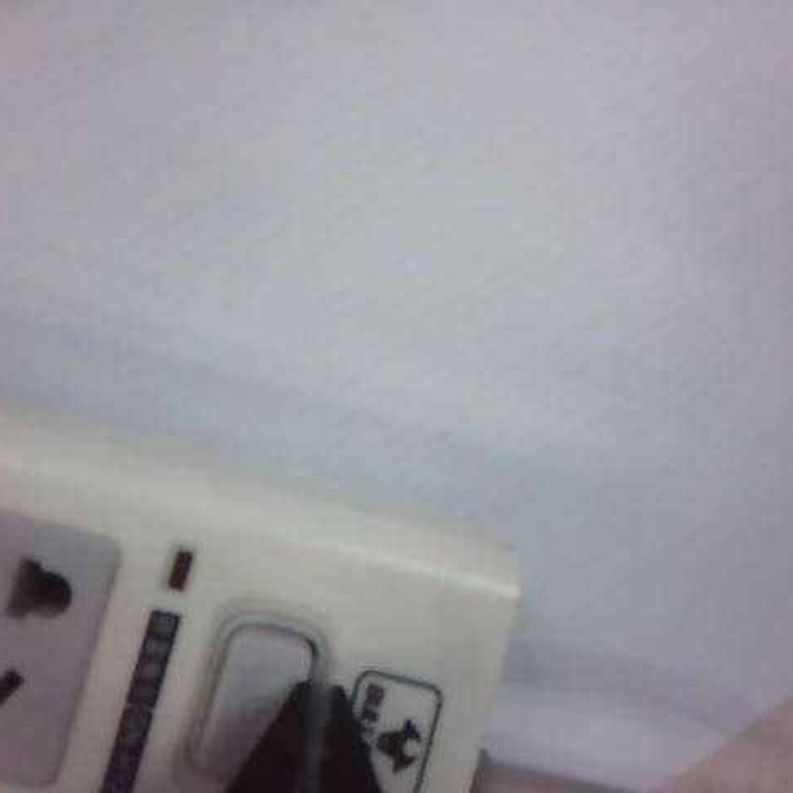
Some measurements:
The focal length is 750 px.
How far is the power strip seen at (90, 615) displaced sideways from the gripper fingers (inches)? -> 1.2 inches to the left
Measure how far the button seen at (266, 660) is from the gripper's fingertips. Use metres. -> approx. 0.012 metres
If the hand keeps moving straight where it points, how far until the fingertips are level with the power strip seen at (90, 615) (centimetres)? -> approx. 0.9 centimetres
